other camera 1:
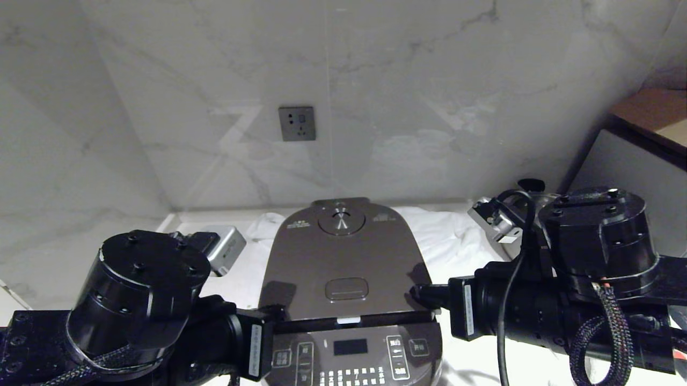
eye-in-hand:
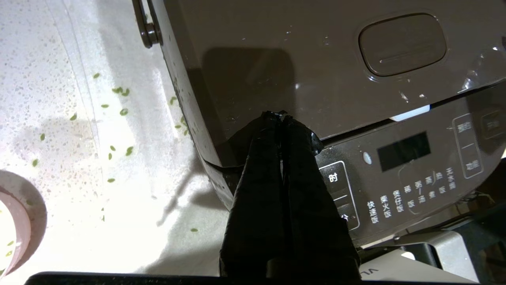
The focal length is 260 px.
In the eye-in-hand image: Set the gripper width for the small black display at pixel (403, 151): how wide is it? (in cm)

1.5 centimetres

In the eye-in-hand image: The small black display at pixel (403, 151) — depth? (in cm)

15.5 centimetres

